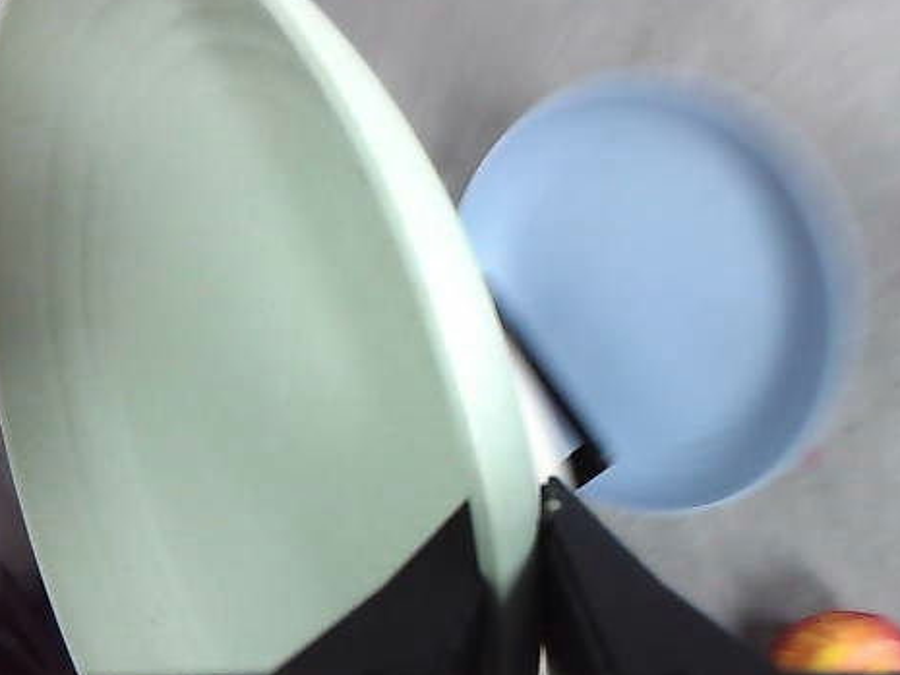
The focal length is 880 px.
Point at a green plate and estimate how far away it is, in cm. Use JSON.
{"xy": [256, 391], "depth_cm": 18.3}
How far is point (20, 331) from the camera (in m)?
0.223
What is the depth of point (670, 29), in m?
0.617
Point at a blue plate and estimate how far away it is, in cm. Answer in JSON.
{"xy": [664, 242], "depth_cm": 40.2}
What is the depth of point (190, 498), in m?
0.208
